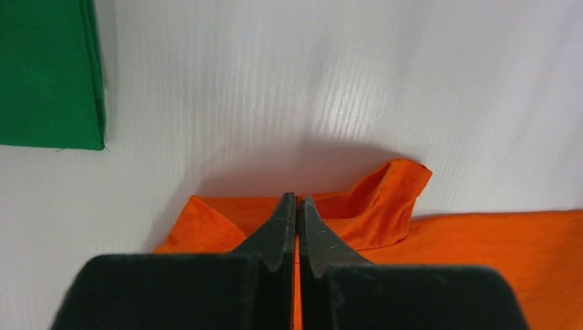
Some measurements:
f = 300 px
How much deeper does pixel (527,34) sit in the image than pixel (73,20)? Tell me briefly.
By about 0.070 m.
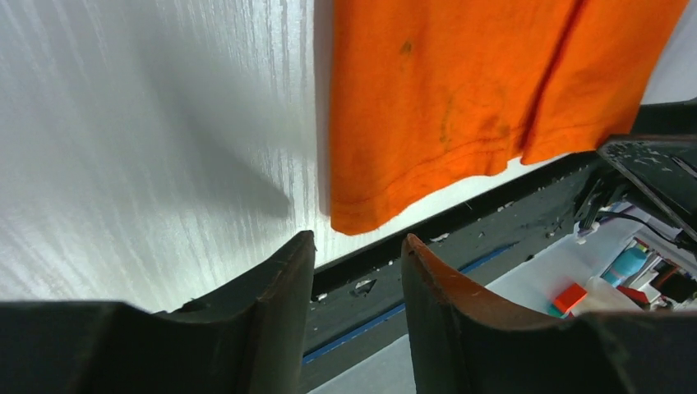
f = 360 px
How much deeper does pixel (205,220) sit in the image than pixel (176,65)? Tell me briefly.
By about 0.036 m.
